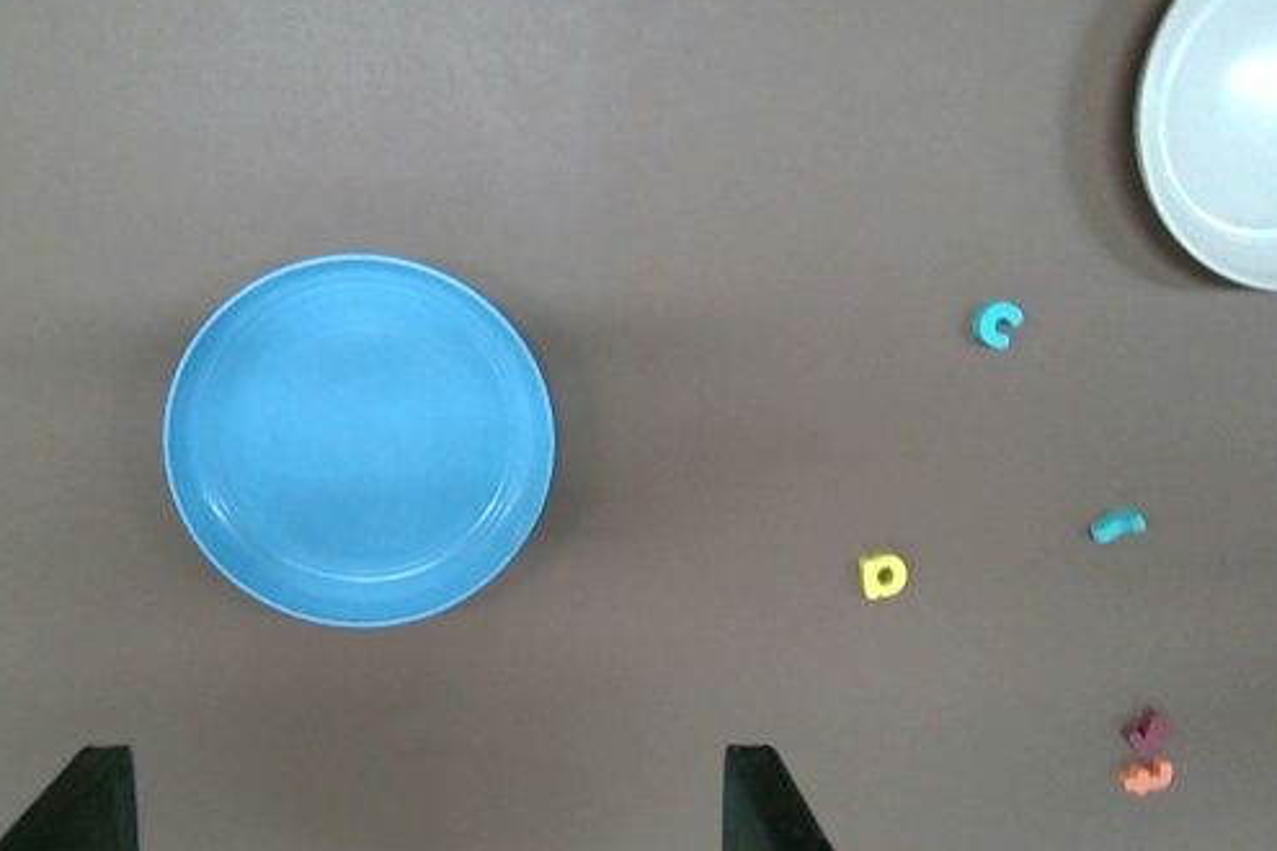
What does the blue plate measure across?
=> Something like 198 millimetres.
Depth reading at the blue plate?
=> About 529 millimetres.
